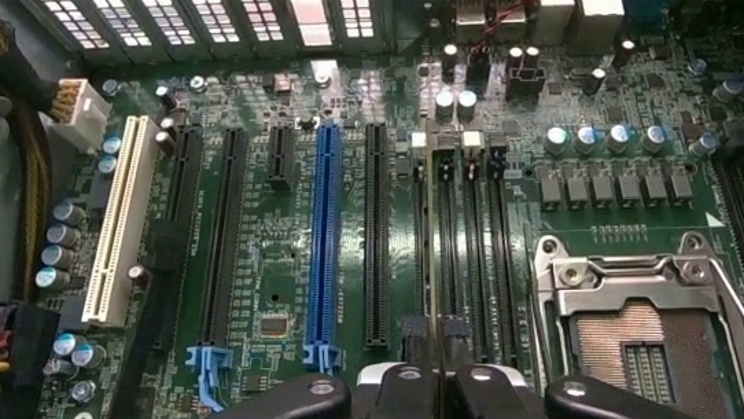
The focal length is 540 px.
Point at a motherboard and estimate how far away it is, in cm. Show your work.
Location: (331, 204)
Edges: (58, 265), (734, 238)
Apparent size = √((734 − 58)² + (265 − 238)²) = 677 px
Physical size ≈ 26.9 cm
Depth = focal length × physical size ÷ apparent size = 540 × 26.9 ÷ 677 = 21.5 cm
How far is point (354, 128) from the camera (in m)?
0.241
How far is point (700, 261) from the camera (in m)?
0.201
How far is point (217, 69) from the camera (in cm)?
25.7
